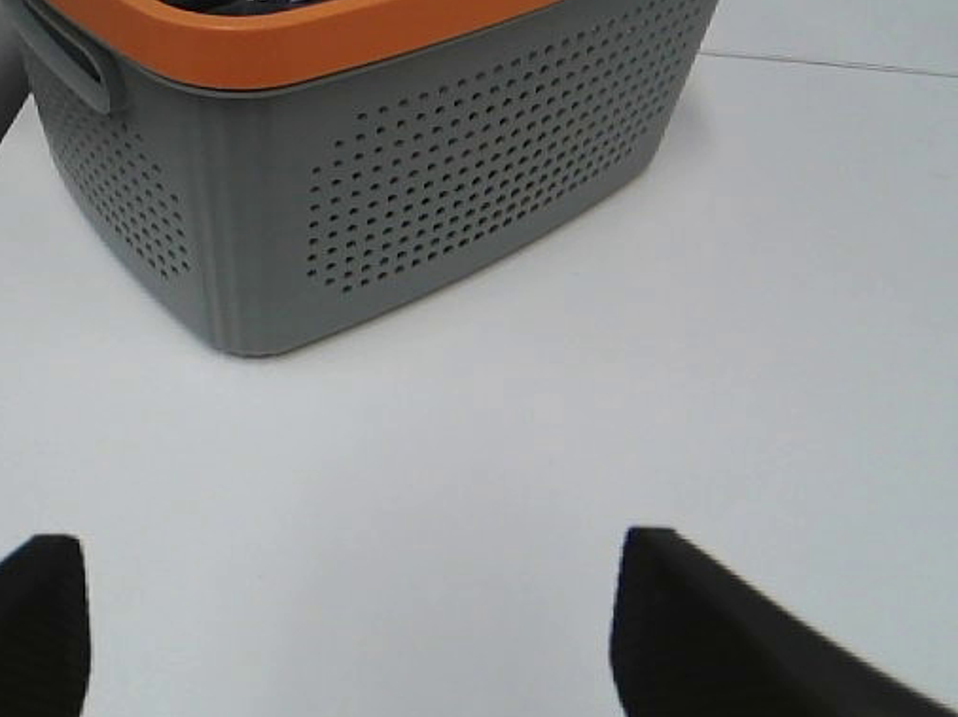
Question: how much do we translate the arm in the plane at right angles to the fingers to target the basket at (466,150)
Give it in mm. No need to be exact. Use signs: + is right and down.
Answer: [61, -5]

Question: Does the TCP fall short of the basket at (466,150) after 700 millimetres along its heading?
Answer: no

